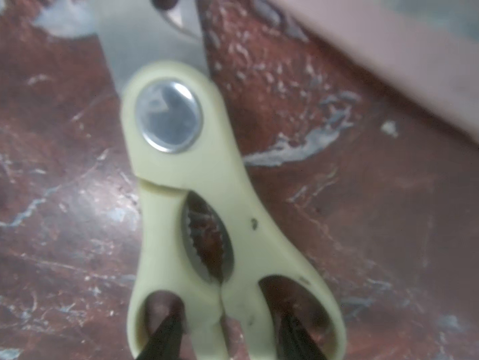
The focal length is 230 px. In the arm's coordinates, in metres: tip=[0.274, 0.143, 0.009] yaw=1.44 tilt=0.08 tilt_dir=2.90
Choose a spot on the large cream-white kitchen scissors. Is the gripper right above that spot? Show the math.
Large cream-white kitchen scissors: pixel (177, 130)
Going straight down, the gripper lands at: (229, 324)
Error right in the image ~ -0.014 m
Error up in the image ~ 0.076 m
Image right, in the arm's axes = (cos(yaw), sin(yaw)) = (cos(1.44), sin(1.44)) = (0.130, 0.991)
Image up, in the arm's axes = (-sin(yaw), cos(yaw)) = (-0.991, 0.130)
Move = error right * image right + error up * image up = -0.014 * (0.130, 0.991) + 0.076 * (-0.991, 0.130) = (-0.077, -0.004) m
Goal = tip + move = (0.274, 0.143) + (-0.077, -0.004) = (0.197, 0.139) m
Length of the move = sqrt((-0.077)**2 + (-0.004)**2) = 0.077 m
Lined up (within 0.02 m)? 0.077 >= 0.02, so no
